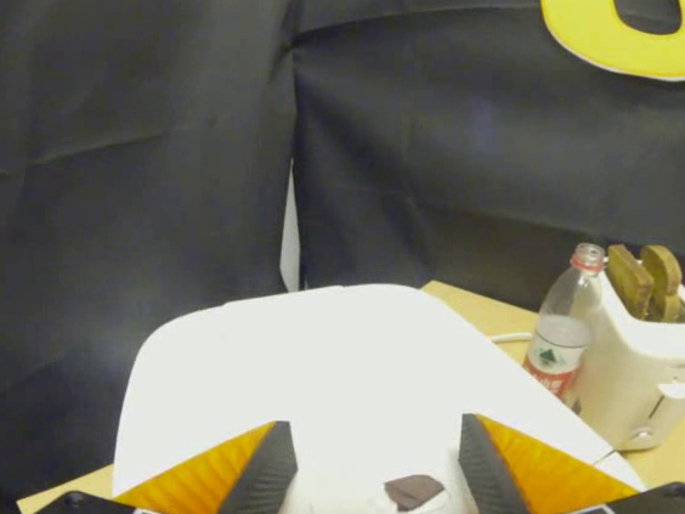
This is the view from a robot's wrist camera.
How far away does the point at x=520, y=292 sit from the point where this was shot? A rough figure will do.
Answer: about 55 centimetres
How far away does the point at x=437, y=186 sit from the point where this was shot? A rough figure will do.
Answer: about 59 centimetres
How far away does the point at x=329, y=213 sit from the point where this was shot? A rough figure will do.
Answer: about 78 centimetres
